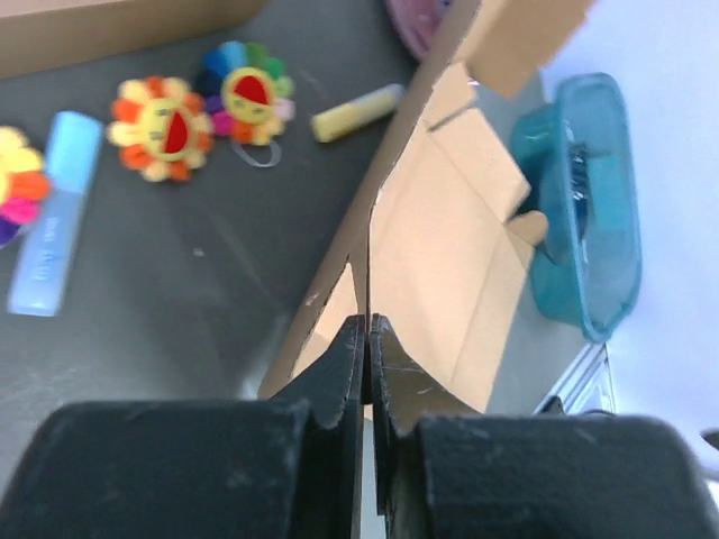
What would you say the width of the small colourful toy located at 161,129 is, in cm? Just the number. Answer: 6.3
depth from camera for the box located at 46,34
(in cm) Just the number. Answer: 22.1
distance the small colourful toy located at 161,129 and the box located at 46,34
(in cm) Just the number. Answer: 7.2
